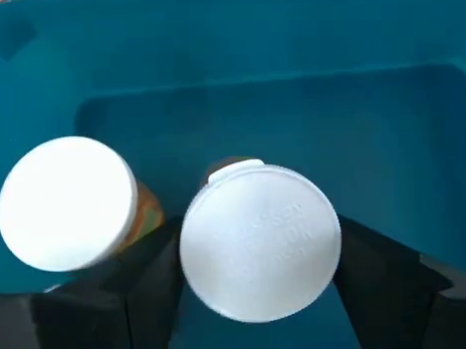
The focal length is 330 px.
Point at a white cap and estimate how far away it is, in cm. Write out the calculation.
Position in the image: (67, 194)
Edges: (27, 264), (106, 146)
Size in pixels = sqrt((106 - 27)^2 + (264 - 146)^2) = 142 px
Physical size ≈ 4.5 cm
Distance from the camera = focal length * physical size / size in pixels = 330 * 4.5 / 142 = 10.5 cm
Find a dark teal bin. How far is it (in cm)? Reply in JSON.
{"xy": [367, 86], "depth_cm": 19.2}
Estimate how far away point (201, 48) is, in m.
0.17
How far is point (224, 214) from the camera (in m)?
0.09
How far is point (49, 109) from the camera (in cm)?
16.7
